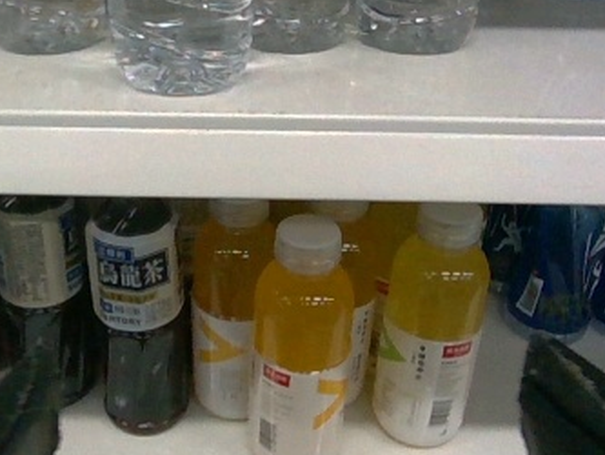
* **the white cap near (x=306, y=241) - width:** 39mm
